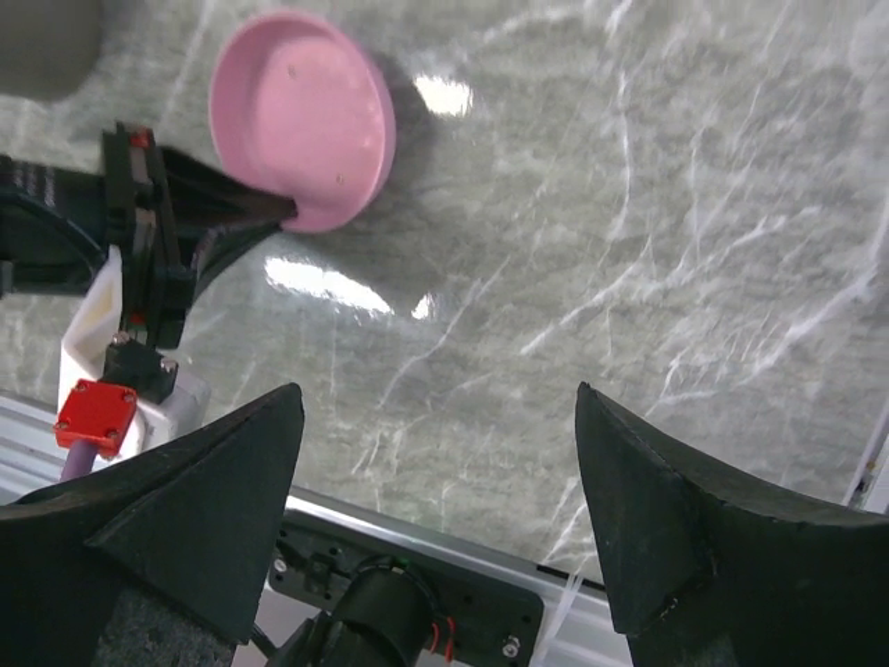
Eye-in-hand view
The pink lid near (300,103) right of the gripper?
no
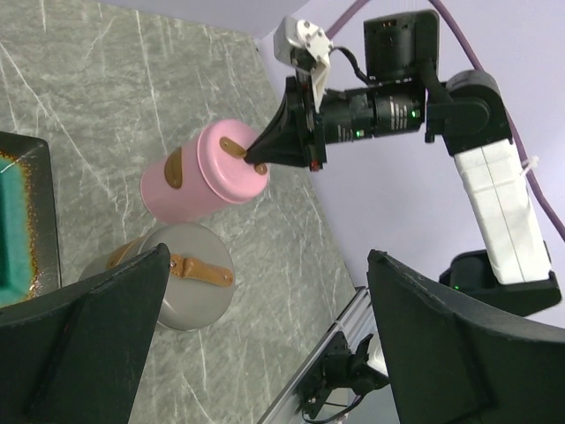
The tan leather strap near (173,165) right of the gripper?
no
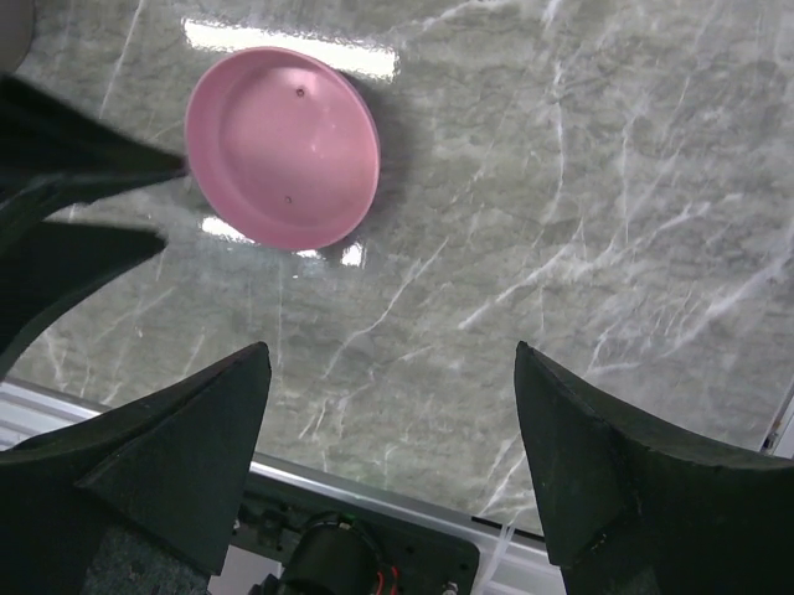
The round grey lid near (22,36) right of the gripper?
no
